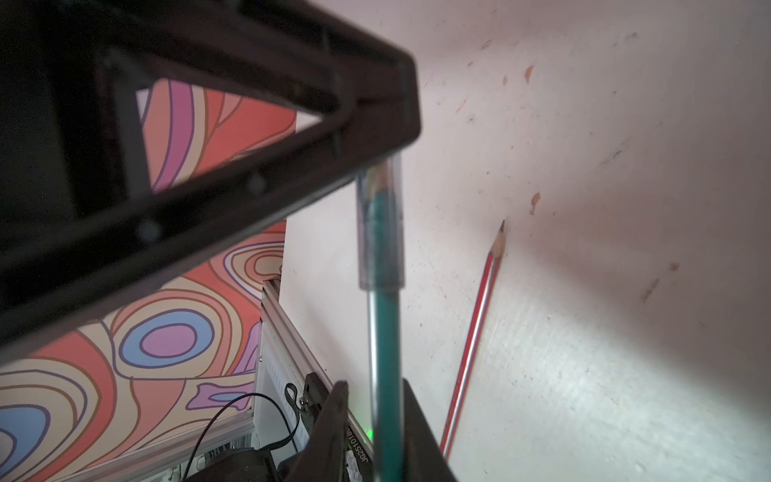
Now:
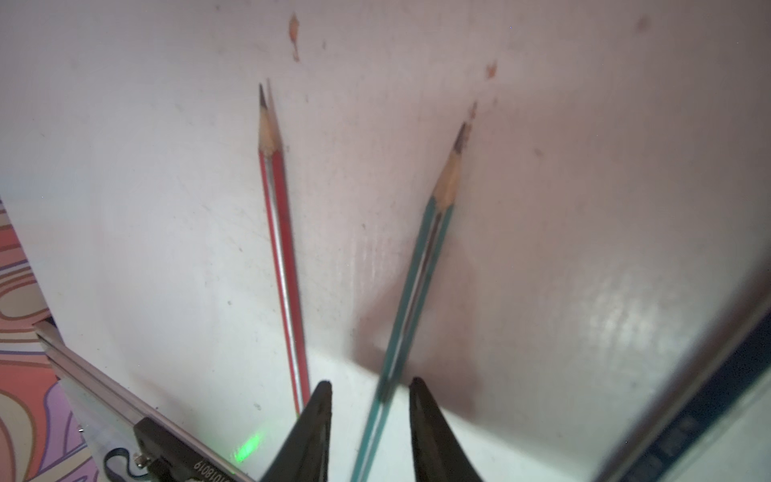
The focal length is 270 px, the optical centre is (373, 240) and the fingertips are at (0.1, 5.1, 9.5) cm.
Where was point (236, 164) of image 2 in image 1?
[464, 249]
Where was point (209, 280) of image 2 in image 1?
[412, 306]
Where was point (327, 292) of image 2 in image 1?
[504, 349]
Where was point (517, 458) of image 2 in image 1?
out of view
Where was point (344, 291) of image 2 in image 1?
[517, 352]
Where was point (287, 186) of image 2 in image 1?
[497, 275]
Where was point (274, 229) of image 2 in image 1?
[479, 296]
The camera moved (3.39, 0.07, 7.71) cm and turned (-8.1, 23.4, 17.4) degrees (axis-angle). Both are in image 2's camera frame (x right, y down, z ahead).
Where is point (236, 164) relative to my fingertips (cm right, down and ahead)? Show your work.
Match in image 1: (464, 249)
Lens distortion: small
Without the rotation = (464, 249) rotated by (8.1, -23.4, -17.4) degrees = (345, 201)
Parallax in x = 345 - 236 = 109 px
Pixels from centre = 345 - 373 = -28 px
Depth = (focal length * move right - pixels from centre * move ahead) / parallax = (270 * 3.39 - (-28) * 7.71) / 109 = (915.3 - (-215.88)) / 109 = 1131.18 / 109 = 10.4 cm
Right of the camera ~ -5.2 cm
Down from the camera ~ -2.7 cm
Offset = (right, down, depth) - fingertips = (-5.2, -2.7, 10.4) - (0.1, 5.1, 9.5) = (-5.3, -7.8, 0.9) cm
Between the fingers? no
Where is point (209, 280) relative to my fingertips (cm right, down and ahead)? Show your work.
Match in image 1: (412, 306)
Lens distortion: small
Without the rotation = (412, 306) rotated by (8.1, -23.4, -17.4) degrees = (314, 270)
Parallax in x = 314 - 209 = 105 px
Pixels from centre = 314 - 373 = -59 px
Depth = (focal length * move right - pixels from centre * move ahead) / parallax = (270 * 3.39 - (-59) * 7.71) / 105 = (915.3 - (-454.89)) / 105 = 1370.19 / 105 = 13.0 cm
Right of the camera = (x - centre x) * depth / focal length = (209 - 373) * 13.0 / 270 = -7.9 cm
Down from the camera = (y - centre y) * depth / focal length = (280 - 240) * 13.0 / 270 = 1.9 cm
Offset = (right, down, depth) - fingertips = (-7.9, 1.9, 13.0) - (0.1, 5.1, 9.5) = (-8.0, -3.2, 3.5) cm
Between the fingers? no
